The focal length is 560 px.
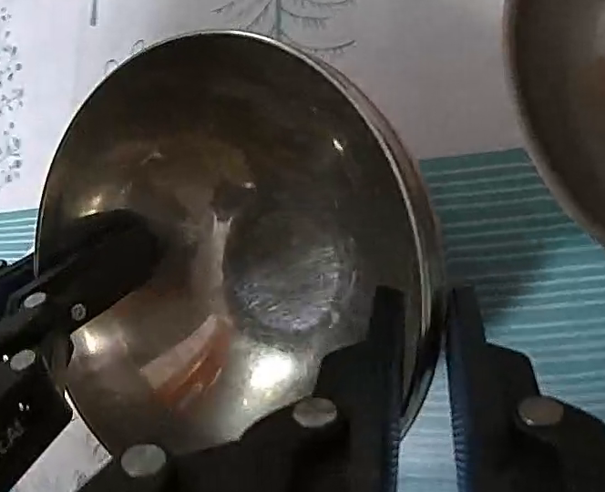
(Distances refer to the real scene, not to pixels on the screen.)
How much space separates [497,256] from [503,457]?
0.097 m

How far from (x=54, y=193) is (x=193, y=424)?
0.081m

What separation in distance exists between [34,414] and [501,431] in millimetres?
94

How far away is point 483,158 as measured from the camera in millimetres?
164

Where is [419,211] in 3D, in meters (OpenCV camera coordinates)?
(0.025, -0.007, 0.116)

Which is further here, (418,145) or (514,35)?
(418,145)

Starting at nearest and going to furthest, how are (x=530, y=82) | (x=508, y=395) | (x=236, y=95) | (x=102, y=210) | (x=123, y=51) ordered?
(x=508, y=395)
(x=530, y=82)
(x=236, y=95)
(x=102, y=210)
(x=123, y=51)

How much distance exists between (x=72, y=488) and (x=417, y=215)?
250 mm

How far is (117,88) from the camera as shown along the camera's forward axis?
0.499 feet

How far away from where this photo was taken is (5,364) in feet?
0.384

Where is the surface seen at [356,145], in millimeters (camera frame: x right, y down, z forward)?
(14, -26, 142)

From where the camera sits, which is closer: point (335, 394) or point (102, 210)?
point (335, 394)

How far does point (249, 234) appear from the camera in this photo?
171 millimetres

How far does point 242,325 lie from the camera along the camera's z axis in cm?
17.3

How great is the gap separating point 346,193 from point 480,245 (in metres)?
0.046

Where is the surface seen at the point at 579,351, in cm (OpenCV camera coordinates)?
(8.1, 3.4, 15.1)

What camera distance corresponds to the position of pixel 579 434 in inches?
2.79

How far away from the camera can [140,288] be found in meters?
0.172

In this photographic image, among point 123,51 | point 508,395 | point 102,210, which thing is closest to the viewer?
point 508,395

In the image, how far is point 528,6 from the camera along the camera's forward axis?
106 mm

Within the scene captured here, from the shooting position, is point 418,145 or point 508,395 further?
point 418,145

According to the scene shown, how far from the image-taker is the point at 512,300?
0.160 meters

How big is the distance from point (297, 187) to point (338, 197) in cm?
1.3
